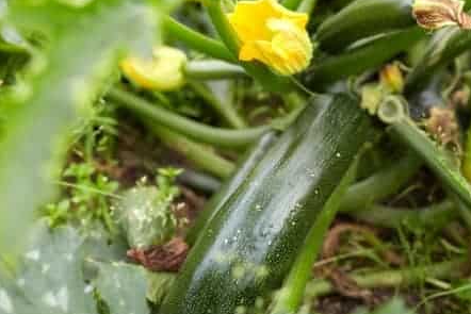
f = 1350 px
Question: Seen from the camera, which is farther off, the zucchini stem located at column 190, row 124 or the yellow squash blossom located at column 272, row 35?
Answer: the zucchini stem

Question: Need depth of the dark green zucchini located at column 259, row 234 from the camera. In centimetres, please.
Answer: 89.1 centimetres

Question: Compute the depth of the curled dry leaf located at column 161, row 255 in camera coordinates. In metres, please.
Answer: 0.952 metres

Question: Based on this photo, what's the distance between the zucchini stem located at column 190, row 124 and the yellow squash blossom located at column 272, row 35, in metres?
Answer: 0.212 metres

